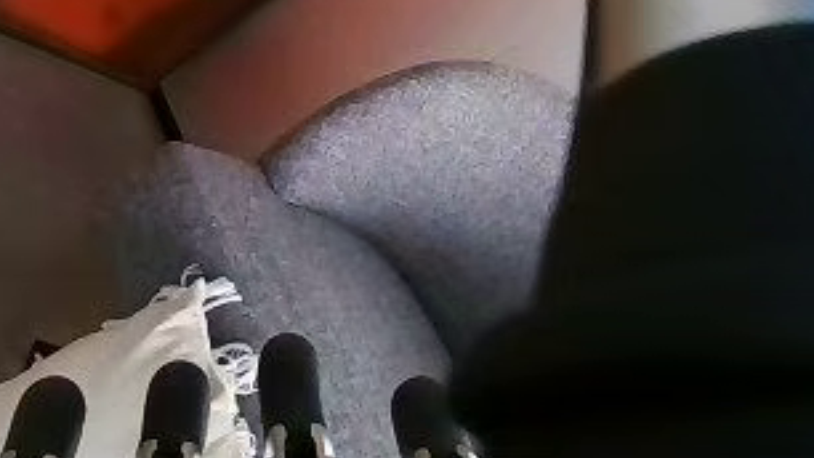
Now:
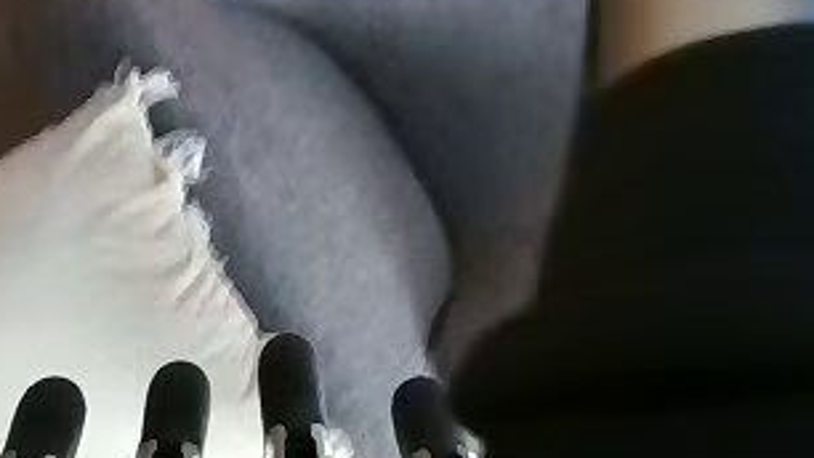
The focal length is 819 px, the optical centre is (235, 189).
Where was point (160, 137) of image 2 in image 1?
[219, 346]
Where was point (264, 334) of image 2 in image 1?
out of view
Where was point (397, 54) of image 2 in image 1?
[459, 272]
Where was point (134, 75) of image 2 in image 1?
[200, 282]
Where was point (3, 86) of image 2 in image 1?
[68, 259]
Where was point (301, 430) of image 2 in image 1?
on the gripper
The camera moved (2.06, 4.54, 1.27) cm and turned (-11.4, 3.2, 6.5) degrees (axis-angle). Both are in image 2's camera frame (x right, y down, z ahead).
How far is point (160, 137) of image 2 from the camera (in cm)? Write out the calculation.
Same point in image 1: (219, 346)
Lens distortion: small
Corrected for the turn = (219, 346) rotated by (11.4, -3.2, -6.5) degrees = (182, 185)
Disparity in y = 185 − 137 = 48 px
Pixels from centre = 185 − 189 = -4 px
Depth = (focal length × move down − pixels from centre × move ahead) ÷ disparity = (819 × 4.54 − (-4) × 1.27) ÷ 48 = (3718.26 − (-5.08)) ÷ 48 = 3723.34 ÷ 48 = 77.6 cm
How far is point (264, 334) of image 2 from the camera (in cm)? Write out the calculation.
Same point in image 1: out of view, so can't triangulate
Depth by eye ≈ 71.3 cm
